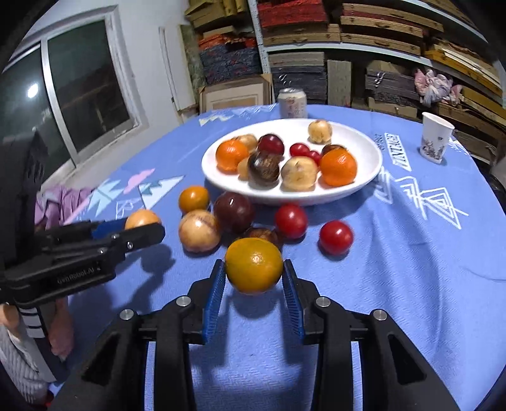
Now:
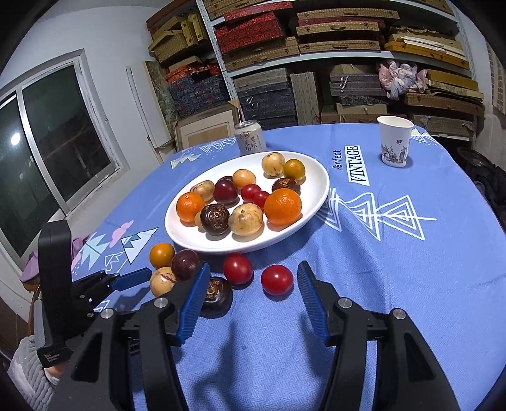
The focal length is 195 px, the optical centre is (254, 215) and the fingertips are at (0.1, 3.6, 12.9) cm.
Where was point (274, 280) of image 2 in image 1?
[336, 236]
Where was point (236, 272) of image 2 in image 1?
[291, 223]
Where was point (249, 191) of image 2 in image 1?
[299, 149]
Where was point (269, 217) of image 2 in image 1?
[325, 175]
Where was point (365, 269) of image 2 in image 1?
[418, 241]
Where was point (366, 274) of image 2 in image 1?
[418, 247]
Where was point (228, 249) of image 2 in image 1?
[284, 197]
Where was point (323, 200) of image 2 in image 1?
[378, 171]
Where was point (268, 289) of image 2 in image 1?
[327, 246]
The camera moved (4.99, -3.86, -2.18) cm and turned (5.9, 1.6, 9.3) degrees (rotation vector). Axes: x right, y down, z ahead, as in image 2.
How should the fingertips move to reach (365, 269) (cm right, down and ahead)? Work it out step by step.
Same point in image 1: (418, 241)
Lens distortion: too large to triangulate
Estimated depth ≈ 16.3 cm
Right of the camera ≈ 10.9 cm
Down from the camera ≈ 5.2 cm
From the fingertips = (right, down, depth) − fingertips = (10.9, 5.2, 16.3) − (0.1, 3.6, 12.9) = (10.8, 1.6, 3.4) cm
Between the fingers? no
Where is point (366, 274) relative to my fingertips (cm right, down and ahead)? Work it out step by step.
Same point in image 1: (418, 247)
Lens distortion: too large to triangulate
Estimated depth ≈ 16.0 cm
Right of the camera ≈ 10.8 cm
Down from the camera ≈ 5.7 cm
From the fingertips = (right, down, depth) − fingertips = (10.8, 5.7, 16.0) − (0.1, 3.6, 12.9) = (10.7, 2.1, 3.1) cm
Between the fingers? no
